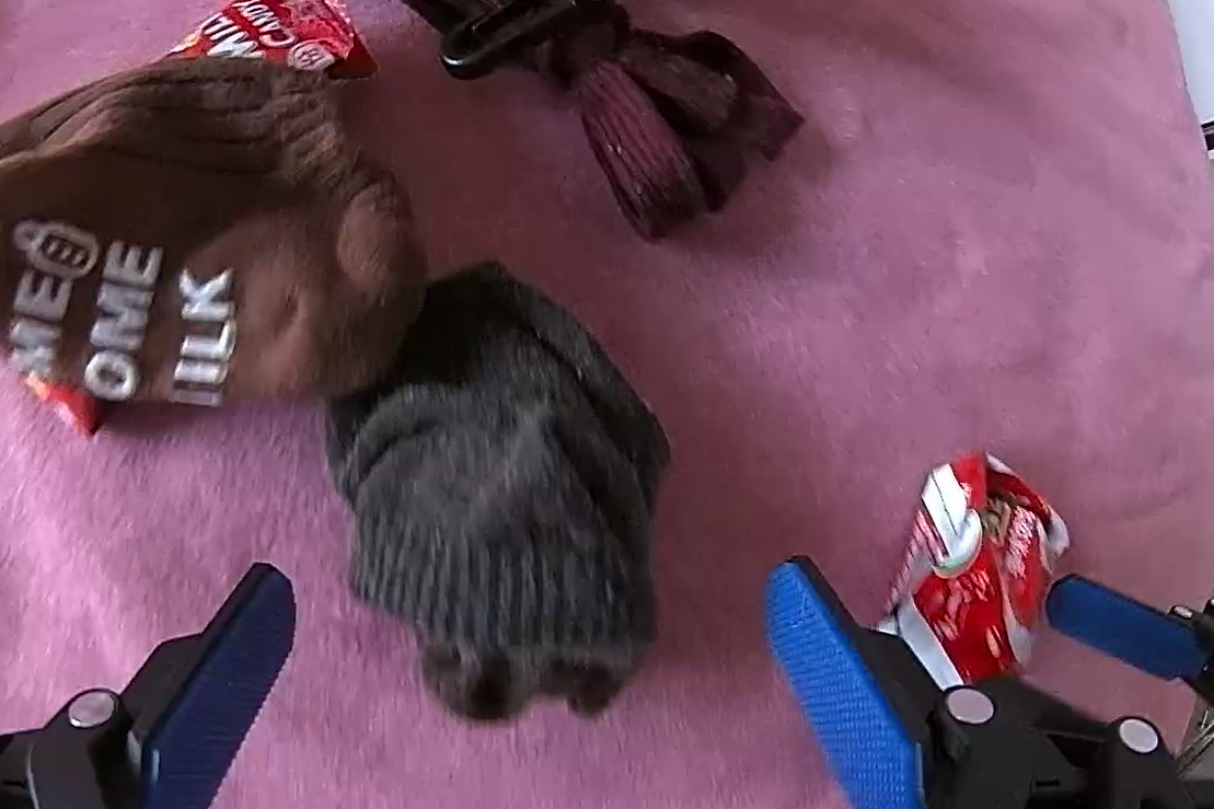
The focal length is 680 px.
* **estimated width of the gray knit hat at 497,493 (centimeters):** 5.9
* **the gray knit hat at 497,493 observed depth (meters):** 0.097
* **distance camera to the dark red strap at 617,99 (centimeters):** 12.8
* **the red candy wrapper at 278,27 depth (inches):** 4.3
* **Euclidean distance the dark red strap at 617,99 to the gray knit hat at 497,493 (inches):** 3.3
